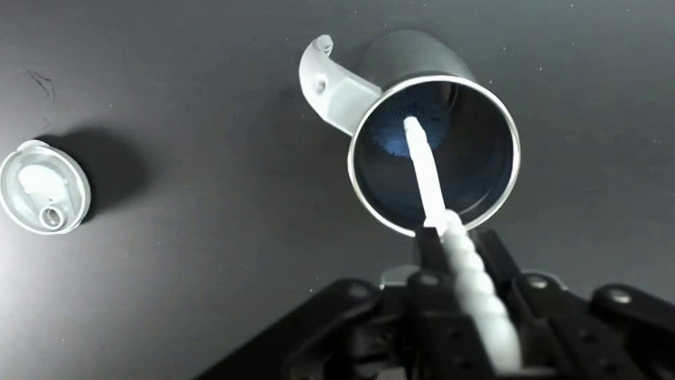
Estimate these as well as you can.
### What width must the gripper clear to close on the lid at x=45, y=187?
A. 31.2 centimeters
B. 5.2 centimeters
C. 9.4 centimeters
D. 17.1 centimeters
C

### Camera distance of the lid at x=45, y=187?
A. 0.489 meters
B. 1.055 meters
A

